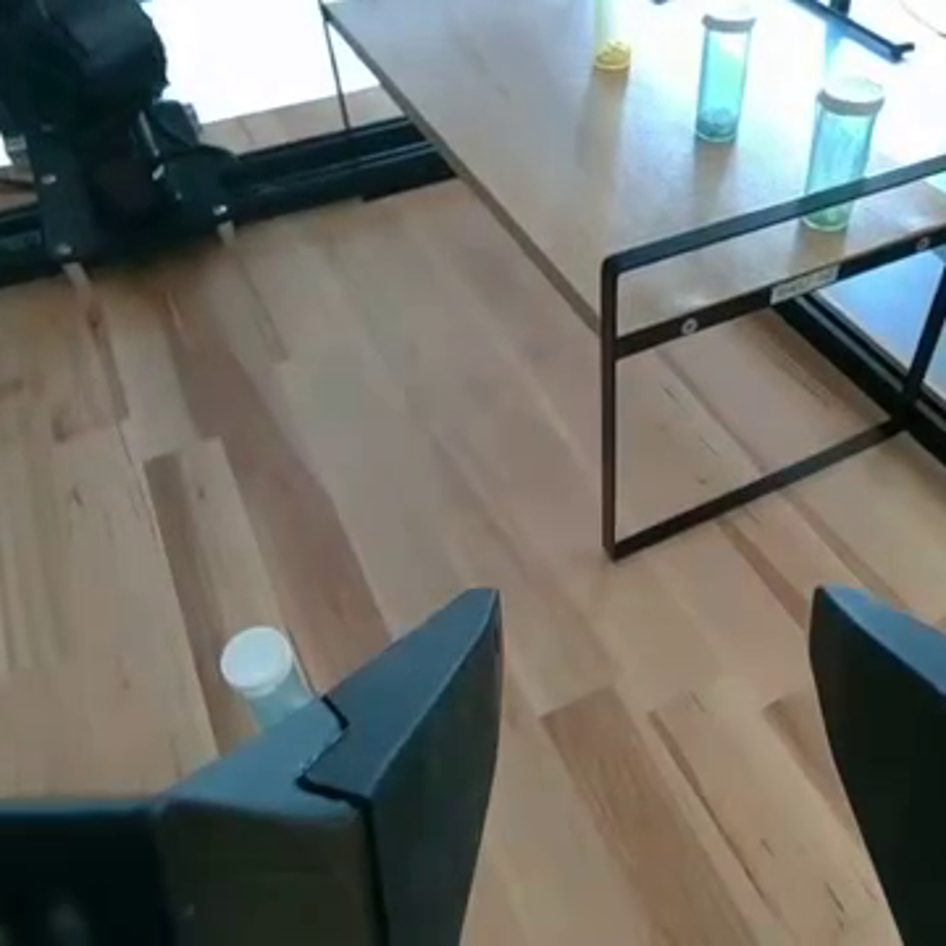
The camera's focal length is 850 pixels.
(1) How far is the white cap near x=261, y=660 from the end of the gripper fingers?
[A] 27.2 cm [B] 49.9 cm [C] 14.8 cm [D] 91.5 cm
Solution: A
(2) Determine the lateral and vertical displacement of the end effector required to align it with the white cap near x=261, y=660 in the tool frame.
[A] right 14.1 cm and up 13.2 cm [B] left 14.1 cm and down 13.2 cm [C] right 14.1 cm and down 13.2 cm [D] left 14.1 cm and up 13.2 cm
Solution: B
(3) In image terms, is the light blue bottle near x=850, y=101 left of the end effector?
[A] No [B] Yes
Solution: A
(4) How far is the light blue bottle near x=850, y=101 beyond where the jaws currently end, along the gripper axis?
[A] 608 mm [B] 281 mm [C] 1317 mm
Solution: B
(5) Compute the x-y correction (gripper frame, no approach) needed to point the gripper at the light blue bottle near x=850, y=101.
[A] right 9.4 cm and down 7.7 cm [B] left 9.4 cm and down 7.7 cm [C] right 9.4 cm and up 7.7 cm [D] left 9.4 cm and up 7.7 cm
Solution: C
